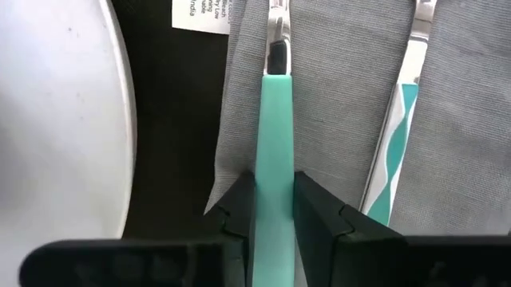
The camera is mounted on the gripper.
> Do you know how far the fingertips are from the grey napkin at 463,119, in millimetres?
75mm.
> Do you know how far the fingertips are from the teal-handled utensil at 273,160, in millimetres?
19mm.
